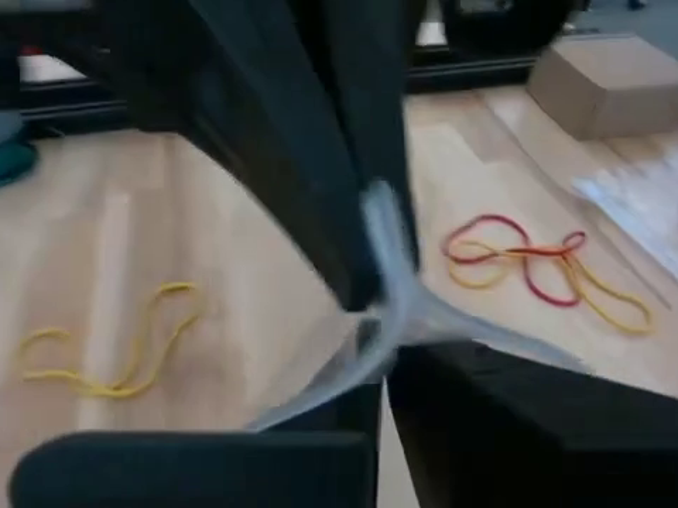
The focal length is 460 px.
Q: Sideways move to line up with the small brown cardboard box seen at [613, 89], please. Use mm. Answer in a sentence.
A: Lining my fingers up with the small brown cardboard box seen at [613, 89] takes a sideways move of 227 millimeters to the right.
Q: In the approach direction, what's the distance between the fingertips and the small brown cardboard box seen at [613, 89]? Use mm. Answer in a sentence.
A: Counting only the direction the gripper points, the small brown cardboard box seen at [613, 89] is ahead of the jaw tips by 322 millimeters.
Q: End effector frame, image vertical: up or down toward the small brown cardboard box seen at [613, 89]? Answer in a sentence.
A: For the jaws to point directly at the small brown cardboard box seen at [613, 89], the camera frame direction is up.
